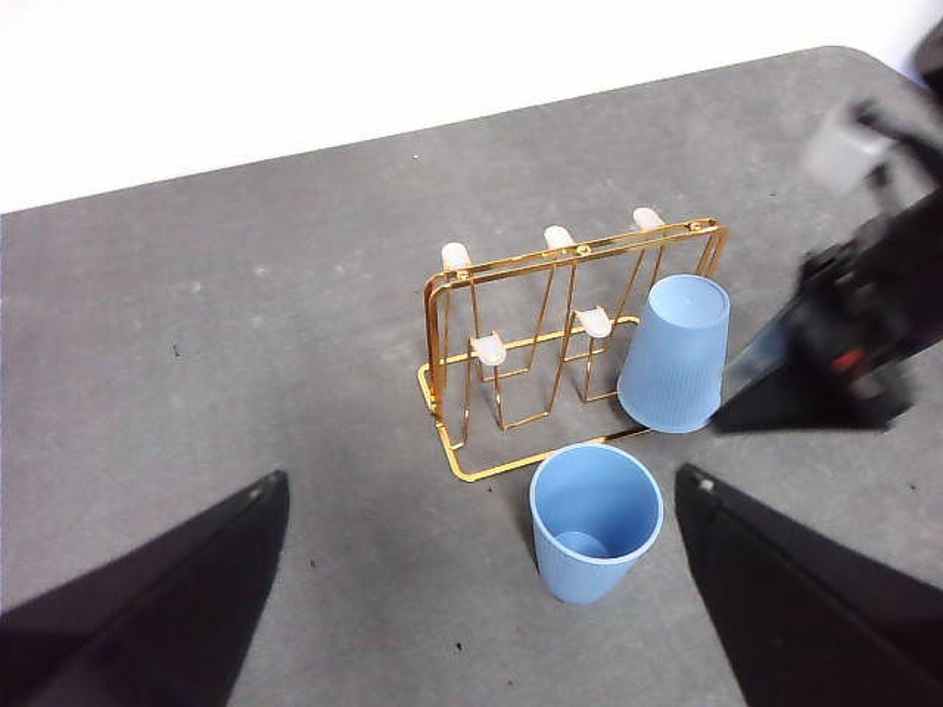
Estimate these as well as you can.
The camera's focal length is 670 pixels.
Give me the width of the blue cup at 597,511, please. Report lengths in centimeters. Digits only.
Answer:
8.0
